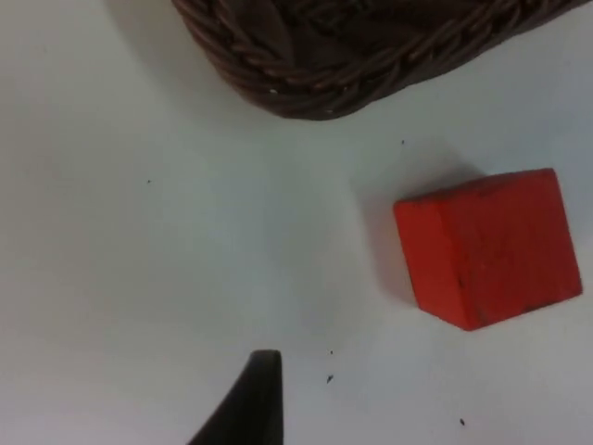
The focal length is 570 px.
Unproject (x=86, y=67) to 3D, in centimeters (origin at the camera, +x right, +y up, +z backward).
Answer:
(-8.5, 6.6, -22.8)

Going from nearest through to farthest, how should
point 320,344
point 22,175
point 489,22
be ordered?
point 489,22 < point 22,175 < point 320,344

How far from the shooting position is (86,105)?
0.747 feet

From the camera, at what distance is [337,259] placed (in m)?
0.25

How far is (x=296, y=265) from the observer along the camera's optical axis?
0.24 metres

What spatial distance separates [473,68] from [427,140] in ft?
0.13

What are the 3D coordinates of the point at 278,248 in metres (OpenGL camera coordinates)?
(-0.009, -0.007, -0.242)

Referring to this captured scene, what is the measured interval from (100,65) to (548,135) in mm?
199

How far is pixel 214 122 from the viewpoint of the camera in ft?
0.78

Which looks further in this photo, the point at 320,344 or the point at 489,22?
the point at 320,344

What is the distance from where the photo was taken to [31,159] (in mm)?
224

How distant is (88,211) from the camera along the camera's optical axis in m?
0.23

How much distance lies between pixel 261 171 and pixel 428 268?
0.08 meters

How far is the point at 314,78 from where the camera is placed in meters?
0.18

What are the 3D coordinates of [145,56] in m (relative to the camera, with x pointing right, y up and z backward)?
(-0.063, 0.071, -0.232)

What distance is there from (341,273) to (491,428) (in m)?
0.10

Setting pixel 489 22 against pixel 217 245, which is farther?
pixel 217 245

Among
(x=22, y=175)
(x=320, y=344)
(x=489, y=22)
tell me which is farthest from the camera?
(x=320, y=344)

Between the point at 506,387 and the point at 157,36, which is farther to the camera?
the point at 506,387

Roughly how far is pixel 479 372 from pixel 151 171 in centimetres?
16.9

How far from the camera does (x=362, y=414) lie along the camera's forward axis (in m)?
0.25

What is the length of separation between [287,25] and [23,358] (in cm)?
16.7

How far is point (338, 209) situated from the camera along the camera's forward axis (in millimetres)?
247
